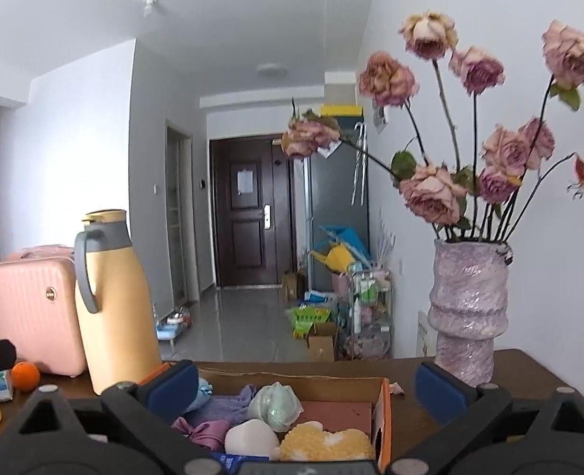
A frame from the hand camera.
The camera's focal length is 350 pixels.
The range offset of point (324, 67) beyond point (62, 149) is eighty-three centimetres.
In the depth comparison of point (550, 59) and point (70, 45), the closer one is point (550, 59).
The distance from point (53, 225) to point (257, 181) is two hundred seventy-seven centimetres.
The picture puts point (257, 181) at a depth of four hundred eighty-one centimetres.
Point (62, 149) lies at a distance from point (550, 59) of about three hundred forty-two centimetres.
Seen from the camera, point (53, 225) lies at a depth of two hundred seventy-one centimetres.
